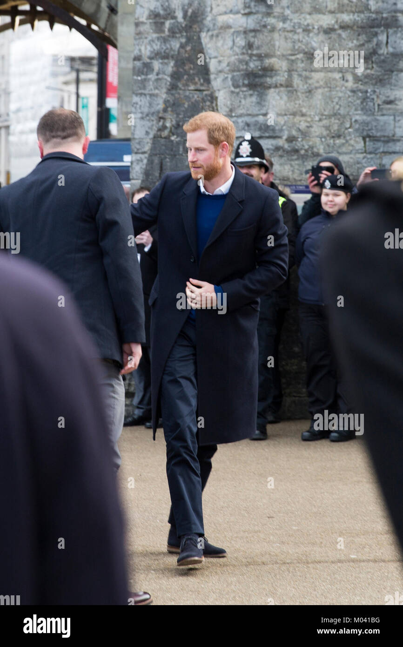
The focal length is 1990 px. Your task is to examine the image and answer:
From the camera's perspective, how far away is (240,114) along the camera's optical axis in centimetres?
1766

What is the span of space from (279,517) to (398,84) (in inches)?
282

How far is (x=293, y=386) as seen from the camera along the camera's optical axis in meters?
17.7

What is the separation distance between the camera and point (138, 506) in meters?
11.7

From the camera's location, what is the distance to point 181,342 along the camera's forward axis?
937cm

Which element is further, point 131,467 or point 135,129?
point 135,129

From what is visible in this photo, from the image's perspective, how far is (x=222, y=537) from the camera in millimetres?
10312

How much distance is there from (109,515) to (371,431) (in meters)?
0.39

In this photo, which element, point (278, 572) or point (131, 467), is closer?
point (278, 572)

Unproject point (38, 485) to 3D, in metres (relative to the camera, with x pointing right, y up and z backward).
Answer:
(-0.15, -0.15, -1.84)

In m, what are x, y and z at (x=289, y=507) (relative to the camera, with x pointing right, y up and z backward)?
(0.51, -1.07, -11.60)

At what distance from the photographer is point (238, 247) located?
9422mm

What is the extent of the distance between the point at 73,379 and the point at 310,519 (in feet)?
30.4

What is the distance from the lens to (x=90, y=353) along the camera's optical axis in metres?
2.02

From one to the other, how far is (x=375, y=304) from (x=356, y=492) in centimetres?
1037

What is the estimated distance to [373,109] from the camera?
687 inches

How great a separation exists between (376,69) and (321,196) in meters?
2.33

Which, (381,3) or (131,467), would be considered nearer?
(131,467)

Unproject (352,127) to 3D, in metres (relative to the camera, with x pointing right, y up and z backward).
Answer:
(1.32, 1.72, -17.45)

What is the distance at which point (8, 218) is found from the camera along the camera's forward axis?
8.34 metres

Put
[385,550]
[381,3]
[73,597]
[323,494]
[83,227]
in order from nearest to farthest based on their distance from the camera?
[73,597] < [83,227] < [385,550] < [323,494] < [381,3]

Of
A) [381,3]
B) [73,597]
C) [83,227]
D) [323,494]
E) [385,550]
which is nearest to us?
[73,597]

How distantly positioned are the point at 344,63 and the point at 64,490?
1585 centimetres
